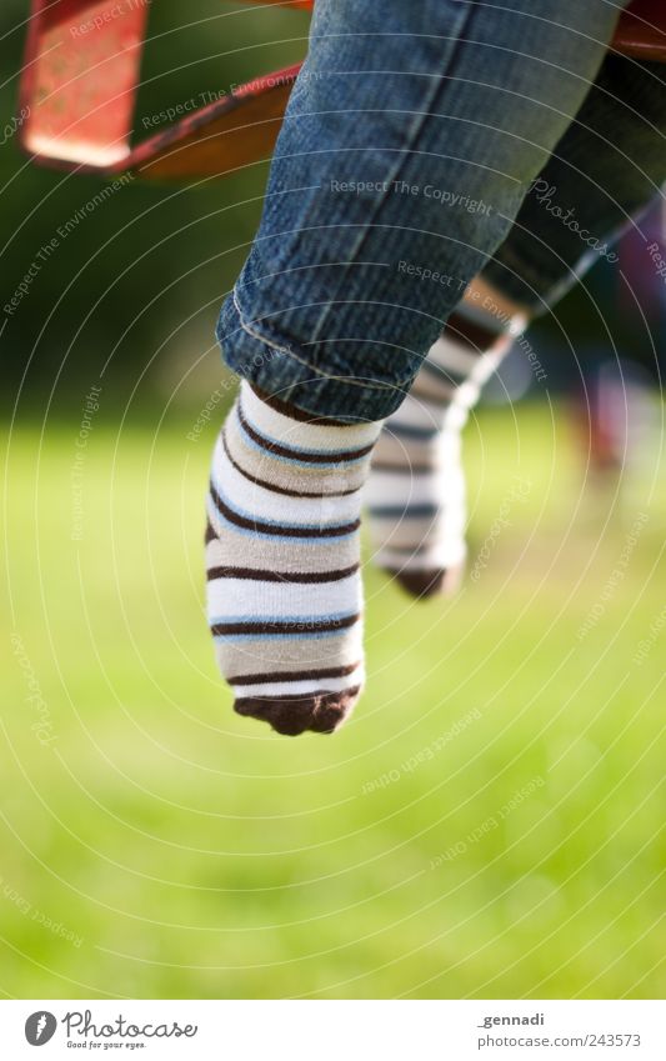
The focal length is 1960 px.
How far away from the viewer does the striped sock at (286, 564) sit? roughly 72 cm
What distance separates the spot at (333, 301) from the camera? roughly 66 cm
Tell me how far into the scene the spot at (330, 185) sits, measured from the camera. roughly 66 cm
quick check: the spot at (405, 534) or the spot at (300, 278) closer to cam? the spot at (300, 278)
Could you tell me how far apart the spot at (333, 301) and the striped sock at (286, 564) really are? roughly 11 cm
